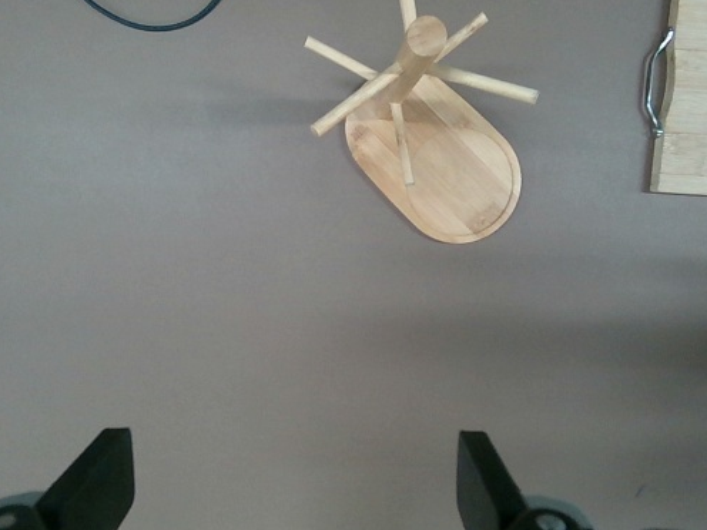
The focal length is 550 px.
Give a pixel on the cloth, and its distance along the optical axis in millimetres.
No cloth in view, so I can't say.
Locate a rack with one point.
[439, 157]
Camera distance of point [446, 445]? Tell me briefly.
671mm, roughly.
